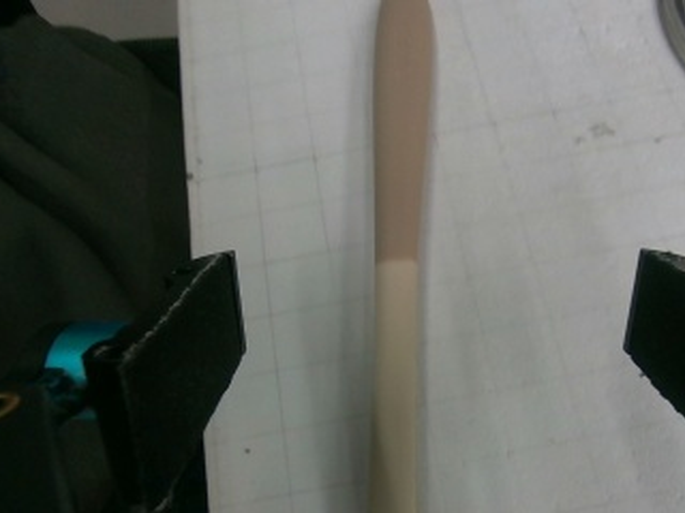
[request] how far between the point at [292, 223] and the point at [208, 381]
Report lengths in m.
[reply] 0.099m
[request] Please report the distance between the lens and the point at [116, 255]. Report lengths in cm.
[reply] 22.9cm
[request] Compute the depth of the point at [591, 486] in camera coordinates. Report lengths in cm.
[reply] 13.8cm
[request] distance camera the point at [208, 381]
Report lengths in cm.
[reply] 8.6cm
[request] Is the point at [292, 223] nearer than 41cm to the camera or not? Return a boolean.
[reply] true
